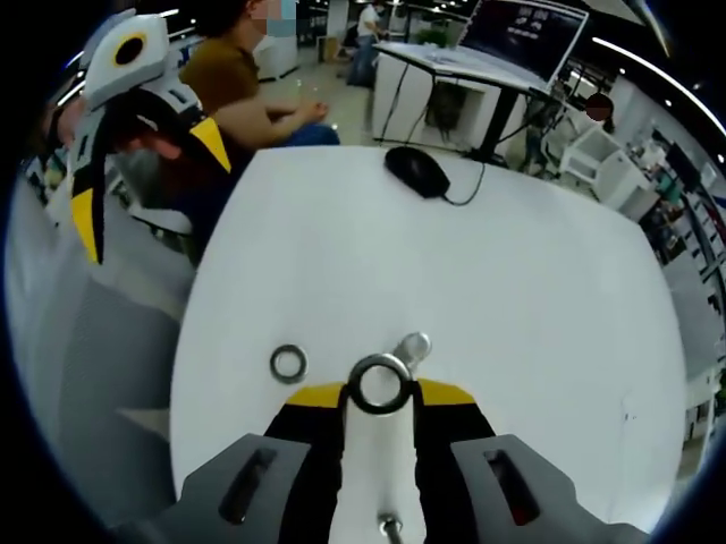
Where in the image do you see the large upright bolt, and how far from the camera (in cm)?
(411,348), 14.3 cm

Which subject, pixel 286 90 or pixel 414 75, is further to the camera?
pixel 286 90

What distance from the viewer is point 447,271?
25.5cm

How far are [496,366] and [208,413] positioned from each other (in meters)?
0.282

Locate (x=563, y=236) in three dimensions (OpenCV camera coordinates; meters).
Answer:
(0.327, -0.069, 0.312)

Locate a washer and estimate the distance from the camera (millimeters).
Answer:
(354, 389), 124 millimeters

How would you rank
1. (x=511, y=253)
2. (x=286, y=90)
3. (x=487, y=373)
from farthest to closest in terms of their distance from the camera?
1. (x=286, y=90)
2. (x=511, y=253)
3. (x=487, y=373)

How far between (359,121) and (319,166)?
2.177 meters

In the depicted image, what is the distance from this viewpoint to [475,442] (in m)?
0.052

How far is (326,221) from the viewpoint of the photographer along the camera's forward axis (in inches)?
10.93

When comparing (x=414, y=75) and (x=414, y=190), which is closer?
(x=414, y=190)

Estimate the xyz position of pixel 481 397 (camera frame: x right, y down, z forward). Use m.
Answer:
(0.103, 0.113, 0.188)

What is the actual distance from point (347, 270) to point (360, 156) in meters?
0.215

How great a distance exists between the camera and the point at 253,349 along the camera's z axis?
0.644 feet

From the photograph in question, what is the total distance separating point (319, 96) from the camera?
246.7 cm

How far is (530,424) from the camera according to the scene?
0.562ft

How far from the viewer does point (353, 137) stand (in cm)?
184.0

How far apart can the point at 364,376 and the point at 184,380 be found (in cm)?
18.4

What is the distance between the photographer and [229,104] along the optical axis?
346 millimetres
